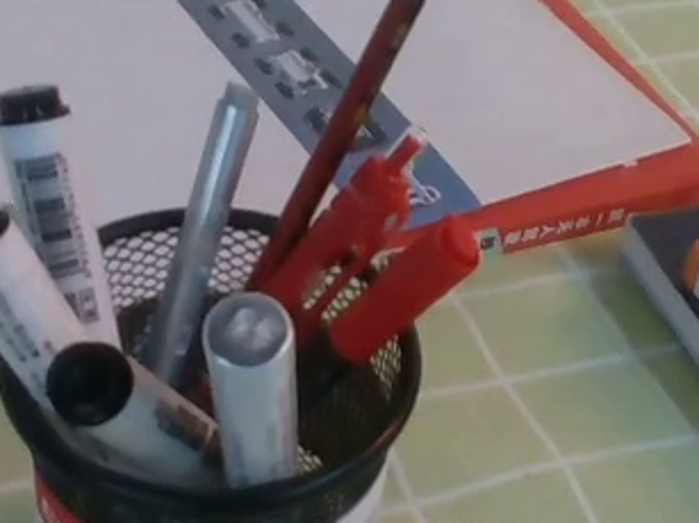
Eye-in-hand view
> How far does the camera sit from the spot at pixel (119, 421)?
26.9 centimetres.
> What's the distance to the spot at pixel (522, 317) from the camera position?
46.5 centimetres.
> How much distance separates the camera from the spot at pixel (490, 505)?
40.2 centimetres.
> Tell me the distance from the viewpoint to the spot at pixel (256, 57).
53.6 centimetres.
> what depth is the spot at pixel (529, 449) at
42.0 centimetres.
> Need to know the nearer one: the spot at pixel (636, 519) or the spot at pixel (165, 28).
The spot at pixel (636, 519).
